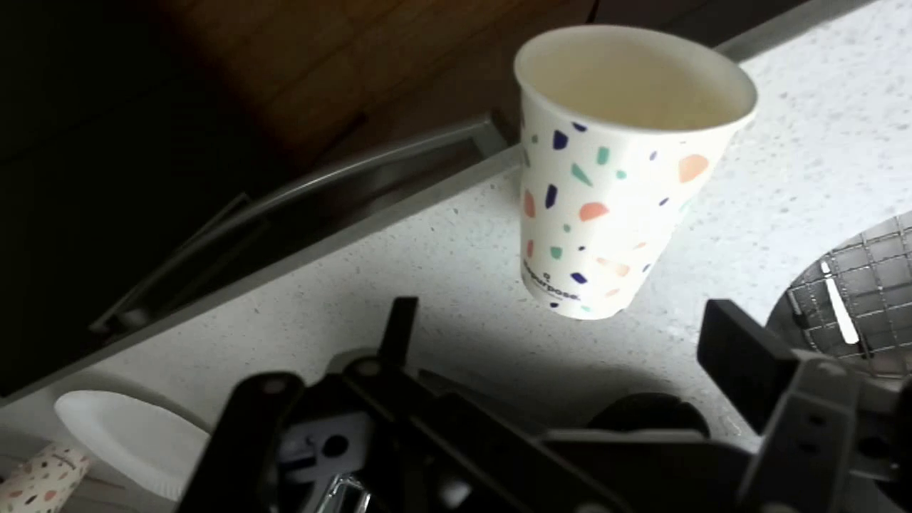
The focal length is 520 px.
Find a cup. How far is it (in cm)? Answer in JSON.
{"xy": [641, 102], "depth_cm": 17.6}
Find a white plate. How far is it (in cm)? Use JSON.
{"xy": [140, 439], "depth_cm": 61.5}
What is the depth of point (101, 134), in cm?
98.9
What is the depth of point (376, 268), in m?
0.34
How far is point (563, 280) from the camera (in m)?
0.23
